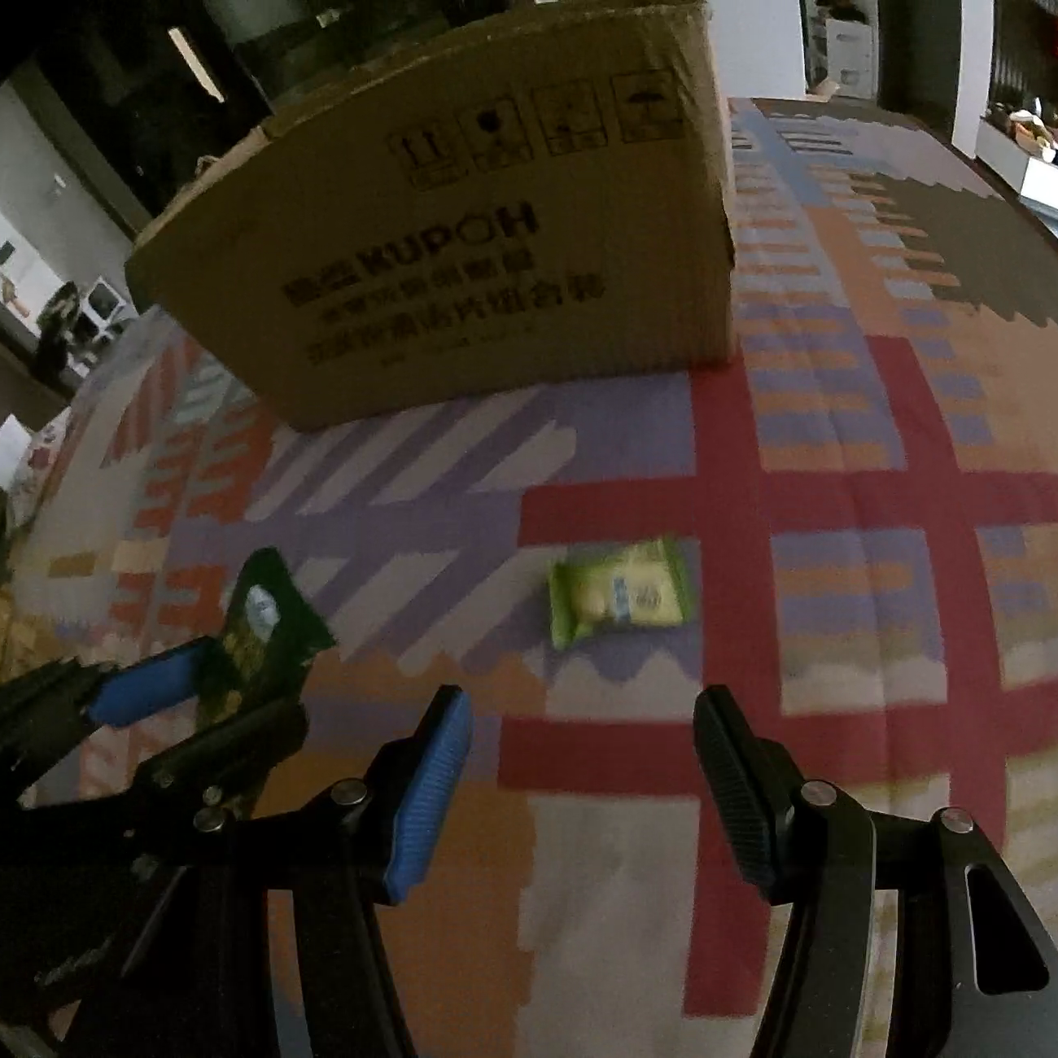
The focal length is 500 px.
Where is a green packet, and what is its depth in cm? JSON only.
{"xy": [636, 585], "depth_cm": 16.3}
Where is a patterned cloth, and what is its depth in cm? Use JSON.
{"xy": [930, 509], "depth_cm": 15.6}
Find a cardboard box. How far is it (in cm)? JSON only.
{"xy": [500, 207], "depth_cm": 12.6}
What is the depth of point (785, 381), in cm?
19.0
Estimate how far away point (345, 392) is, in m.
0.214
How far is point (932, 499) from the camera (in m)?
0.158
